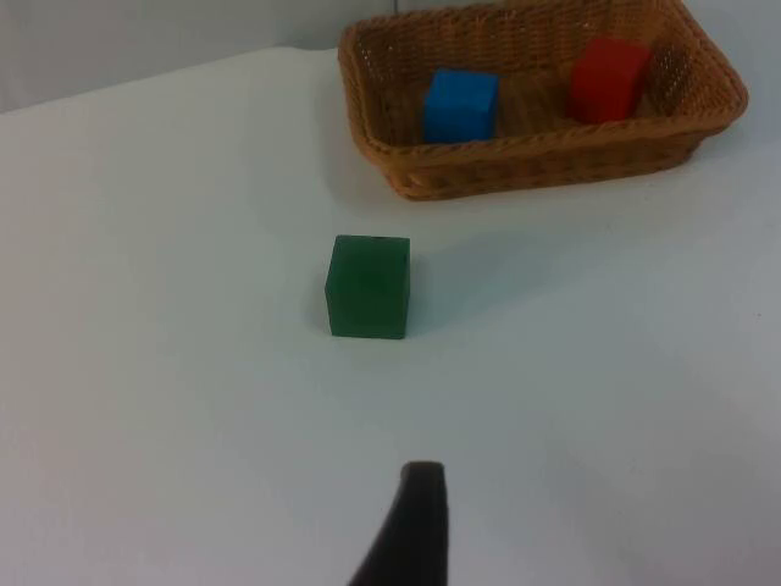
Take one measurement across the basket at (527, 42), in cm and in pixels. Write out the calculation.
True span ≈ 29.3 cm
Edge pixels: (348, 114), (732, 69)
Span in the image = √((732 - 348)² + (114 - 69)²) = 387 px
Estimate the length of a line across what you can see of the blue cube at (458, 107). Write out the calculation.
True span ≈ 5.3 cm
Edge pixels: (425, 104), (495, 111)
Span in the image = √((495 - 425)² + (111 - 104)²) = 70 px
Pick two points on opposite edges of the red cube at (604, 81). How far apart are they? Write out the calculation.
True span ≈ 5.4 cm
Edge pixels: (573, 74), (640, 90)
Span in the image = √((640 - 573)² + (90 - 74)²) = 69 px
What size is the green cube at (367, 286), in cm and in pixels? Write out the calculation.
True span ≈ 6.6 cm
Edge pixels: (366, 337), (369, 237)
Span in the image = √((369 - 366)² + (337 - 237)²) = 100 px
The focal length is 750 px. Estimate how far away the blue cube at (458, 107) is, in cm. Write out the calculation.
Depth = focal length × true span / span in the image = 750 × 5.3 / 70 = 56.8 cm
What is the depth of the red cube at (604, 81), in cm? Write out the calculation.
Depth = focal length × true span / span in the image = 750 × 5.4 / 69 = 58.7 cm
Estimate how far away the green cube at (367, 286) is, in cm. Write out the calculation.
Depth = focal length × true span / span in the image = 750 × 6.6 / 100 = 49.5 cm
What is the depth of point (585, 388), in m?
0.470
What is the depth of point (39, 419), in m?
0.470
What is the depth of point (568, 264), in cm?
53.9
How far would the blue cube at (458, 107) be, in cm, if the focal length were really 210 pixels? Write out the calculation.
Depth = focal length × true span / span in the image = 210 × 5.3 / 70 = 15.9 cm
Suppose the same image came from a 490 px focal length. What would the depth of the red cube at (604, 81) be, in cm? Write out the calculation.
Depth = focal length × true span / span in the image = 490 × 5.4 / 69 = 38.3 cm
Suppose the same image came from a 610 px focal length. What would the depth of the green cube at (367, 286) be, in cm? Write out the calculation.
Depth = focal length × true span / span in the image = 610 × 6.6 / 100 = 40.3 cm
